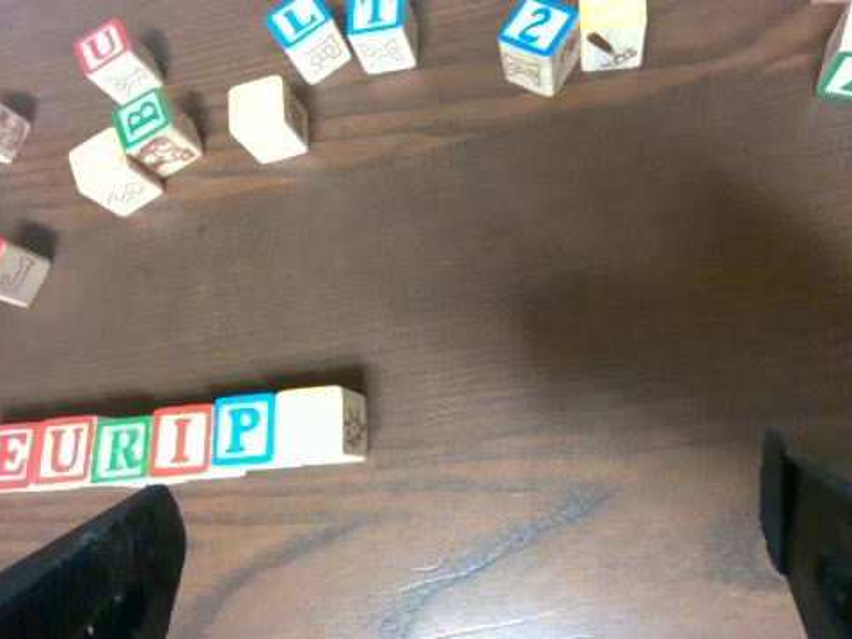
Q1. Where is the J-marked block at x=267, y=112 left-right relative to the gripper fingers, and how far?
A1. left: 0.099 meters

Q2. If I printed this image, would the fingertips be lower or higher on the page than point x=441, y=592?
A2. higher

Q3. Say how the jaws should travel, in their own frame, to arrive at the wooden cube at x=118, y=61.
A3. left: 0.196 meters, then up: 0.069 meters, then forward: 0.281 meters

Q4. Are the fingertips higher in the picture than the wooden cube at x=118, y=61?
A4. no

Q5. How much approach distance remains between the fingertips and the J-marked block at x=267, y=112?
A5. approx. 0.233 meters

